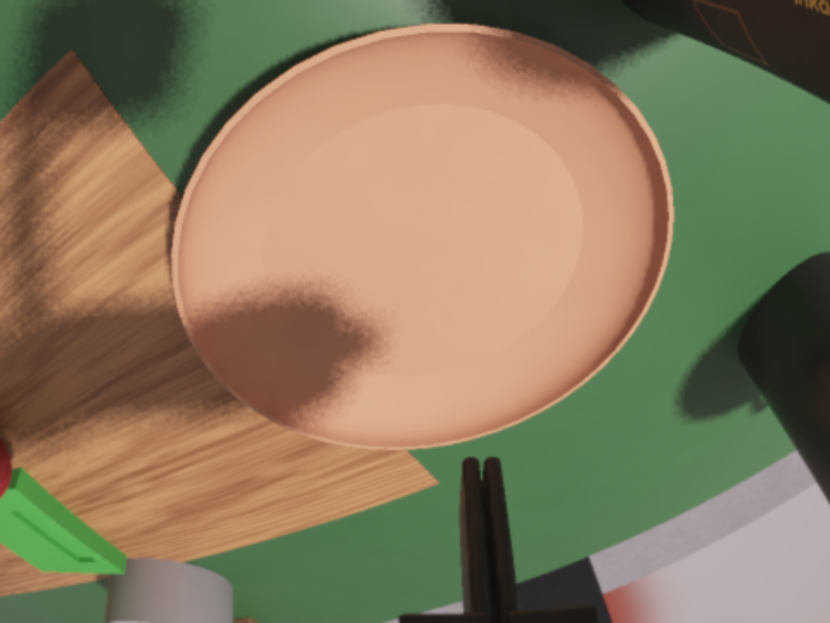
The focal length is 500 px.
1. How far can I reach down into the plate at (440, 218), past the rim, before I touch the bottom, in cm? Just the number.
2
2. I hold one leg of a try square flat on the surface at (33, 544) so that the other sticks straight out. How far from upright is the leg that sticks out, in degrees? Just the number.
1
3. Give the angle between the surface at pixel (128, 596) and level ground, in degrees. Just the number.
90
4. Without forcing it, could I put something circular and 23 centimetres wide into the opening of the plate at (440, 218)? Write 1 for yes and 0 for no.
0
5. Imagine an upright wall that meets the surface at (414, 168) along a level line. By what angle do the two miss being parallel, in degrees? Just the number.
90
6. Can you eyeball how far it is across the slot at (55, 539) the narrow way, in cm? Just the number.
2
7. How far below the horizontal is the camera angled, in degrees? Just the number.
48
